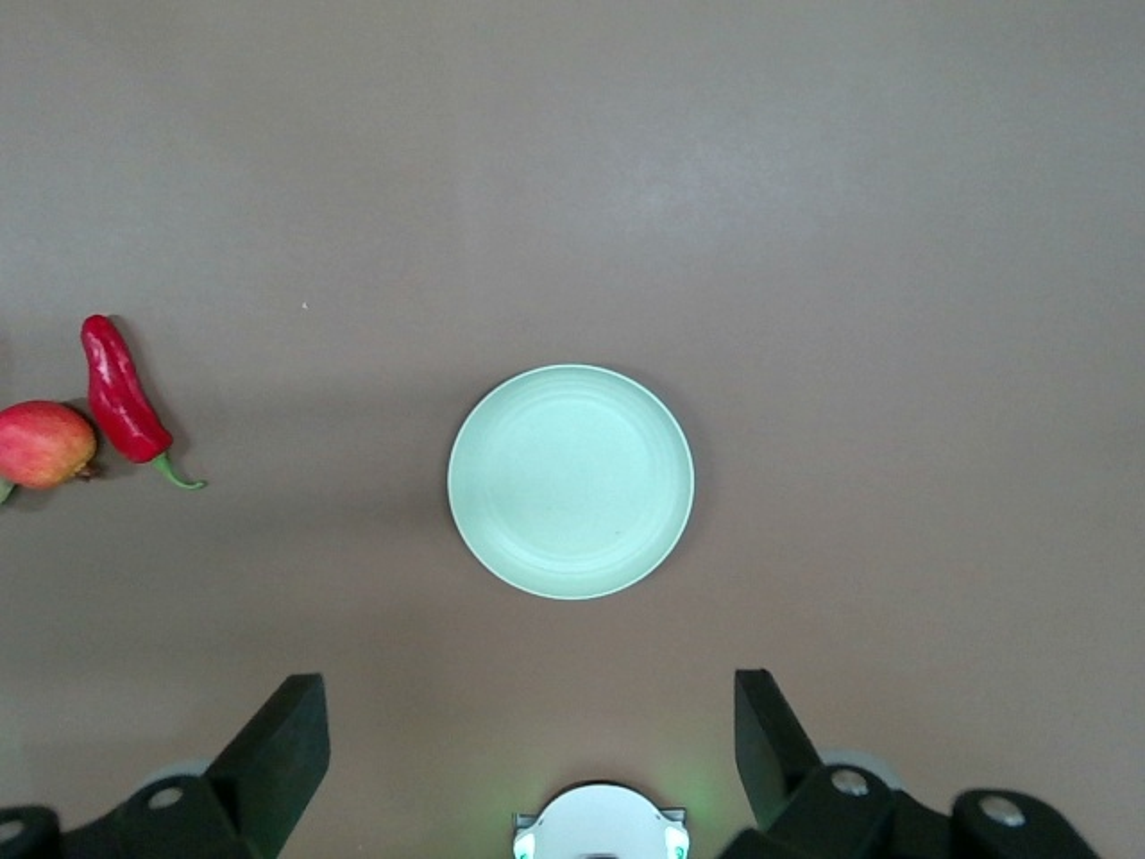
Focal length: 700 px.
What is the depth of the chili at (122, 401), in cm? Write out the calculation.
Actual size: about 15.1 cm
Edge pixels: (81, 329), (165, 477)
Size in the image = sqrt((165 - 81)^2 + (477 - 329)^2) = 170 px
Depth = focal length * actual size / size in the image = 700 * 15.1 / 170 = 62.2 cm
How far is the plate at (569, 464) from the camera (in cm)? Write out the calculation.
Actual size: about 22.6 cm
Edge pixels: (448, 482), (693, 482)
Size in the image = 693 - 448 = 245 px
Depth = focal length * actual size / size in the image = 700 * 22.6 / 245 = 64.6 cm
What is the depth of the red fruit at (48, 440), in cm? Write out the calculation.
Actual size: about 7.6 cm
Edge pixels: (48, 401), (48, 487)
Size in the image = 487 - 401 = 86 px
Depth = focal length * actual size / size in the image = 700 * 7.6 / 86 = 61.9 cm
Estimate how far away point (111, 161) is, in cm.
59.8
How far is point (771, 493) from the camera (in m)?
0.662
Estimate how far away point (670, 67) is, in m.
0.575
